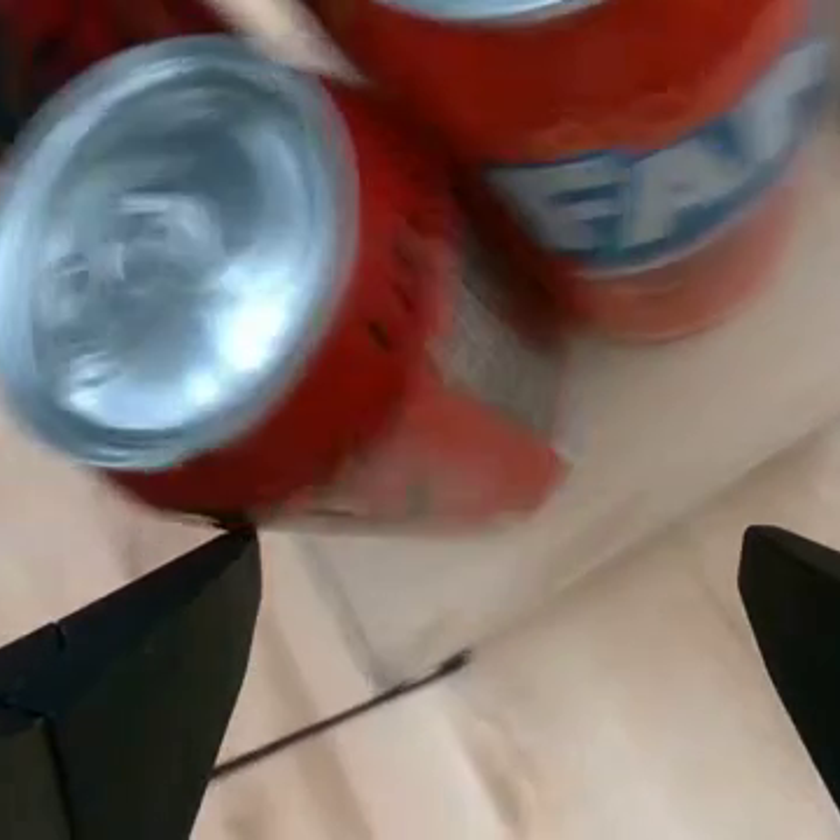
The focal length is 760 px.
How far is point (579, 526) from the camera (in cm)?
19.1
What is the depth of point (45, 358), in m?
0.092
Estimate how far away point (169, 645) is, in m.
0.078
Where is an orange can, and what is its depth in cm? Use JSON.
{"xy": [621, 108], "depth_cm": 9.4}
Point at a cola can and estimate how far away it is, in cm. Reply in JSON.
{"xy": [253, 339], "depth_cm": 8.5}
